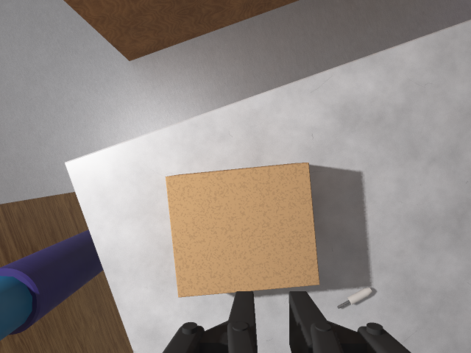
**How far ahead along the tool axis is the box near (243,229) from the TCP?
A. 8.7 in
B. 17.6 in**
A. 8.7 in

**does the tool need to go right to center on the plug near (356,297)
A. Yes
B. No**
A. Yes

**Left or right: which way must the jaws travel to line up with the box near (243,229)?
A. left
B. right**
A. left

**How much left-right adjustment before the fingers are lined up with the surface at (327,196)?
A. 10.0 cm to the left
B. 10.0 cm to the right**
B. 10.0 cm to the right

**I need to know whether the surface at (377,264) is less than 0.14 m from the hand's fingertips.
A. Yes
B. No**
B. No

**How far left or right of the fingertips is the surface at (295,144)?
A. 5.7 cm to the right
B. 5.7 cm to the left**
A. 5.7 cm to the right

